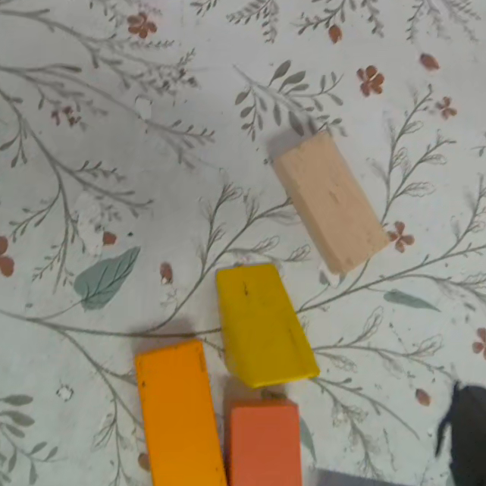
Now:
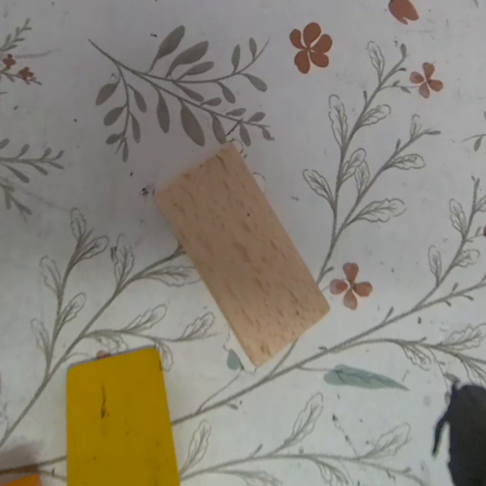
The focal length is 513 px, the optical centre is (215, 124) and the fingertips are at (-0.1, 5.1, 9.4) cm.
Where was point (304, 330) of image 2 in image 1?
[373, 254]
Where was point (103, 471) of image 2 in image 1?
[251, 322]
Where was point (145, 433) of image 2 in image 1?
[276, 303]
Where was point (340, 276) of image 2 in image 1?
[392, 229]
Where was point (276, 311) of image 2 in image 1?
[356, 237]
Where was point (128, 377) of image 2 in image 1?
[258, 277]
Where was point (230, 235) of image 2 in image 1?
[326, 187]
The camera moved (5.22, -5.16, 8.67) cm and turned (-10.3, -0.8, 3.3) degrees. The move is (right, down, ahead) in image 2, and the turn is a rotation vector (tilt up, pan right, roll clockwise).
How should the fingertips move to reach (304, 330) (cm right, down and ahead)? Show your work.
Match in image 1: (373, 254)
Lens distortion: small
With the camera's turn undone = (373, 254) rotated by (10.3, 0.8, -3.3) degrees = (381, 150)
Parallax in y = 150 - 330 = -180 px
Pixels from centre = 150 - 124 = 26 px
Depth = (focal length * move down - pixels from centre * move ahead) / parallax = (513 * (-5.16) - 26 * 8.67) / (-180) = (-2647.08 - 225.42) / (-180) = -2872.5 / (-180) = 16.0 cm
Right of the camera ~ 2.8 cm
Down from the camera ~ 6.0 cm
From the fingertips = (right, down, depth) - fingertips = (2.8, 6.0, 16.0) - (-0.1, 5.1, 9.4) = (2.9, 0.9, 6.6) cm
Would the fingertips close on that exact spot? no
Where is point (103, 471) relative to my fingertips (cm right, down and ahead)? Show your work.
Match in image 1: (251, 322)
Lens distortion: small
With the camera's turn undone = (251, 322) rotated by (10.3, 0.8, -3.3) degrees = (264, 220)
Parallax in y = 220 - 471 = -251 px
Pixels from centre = 220 - 124 = 96 px
Depth = (focal length * move down - pixels from centre * move ahead) / parallax = (513 * (-5.16) - 96 * 8.67) / (-251) = (-2647.08 - 832.32) / (-251) = -3479.4 / (-251) = 13.9 cm
Right of the camera ~ -3.0 cm
Down from the camera ~ 8.8 cm
From the fingertips = (right, down, depth) - fingertips = (-3.0, 8.8, 13.9) - (-0.1, 5.1, 9.4) = (-2.9, 3.7, 4.5) cm
Would the fingertips close on that exact spot? no
